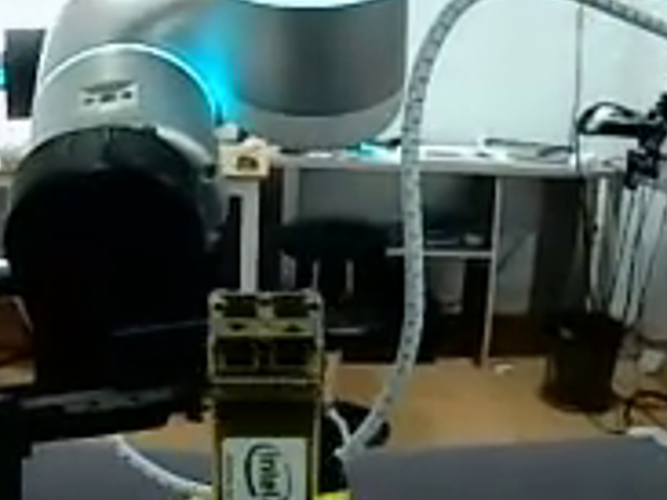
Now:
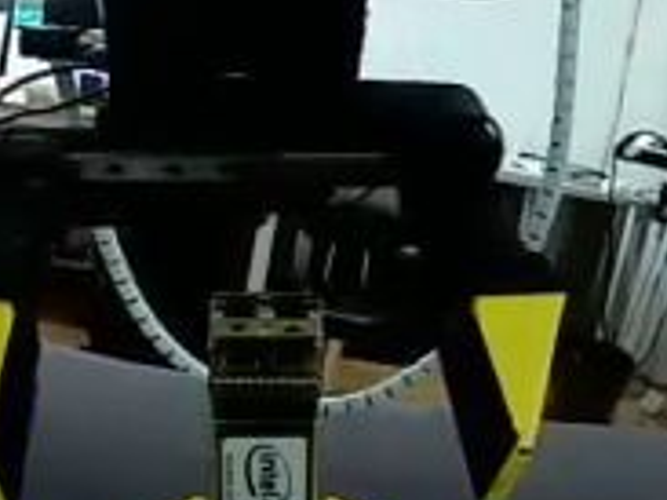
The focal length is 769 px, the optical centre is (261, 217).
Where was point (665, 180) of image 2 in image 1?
[629, 148]
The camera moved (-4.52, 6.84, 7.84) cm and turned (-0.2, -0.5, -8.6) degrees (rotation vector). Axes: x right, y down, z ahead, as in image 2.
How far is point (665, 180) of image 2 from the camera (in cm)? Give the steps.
Match in image 1: (629, 148)
Lens distortion: too large to triangulate
Depth: about 228.4 cm
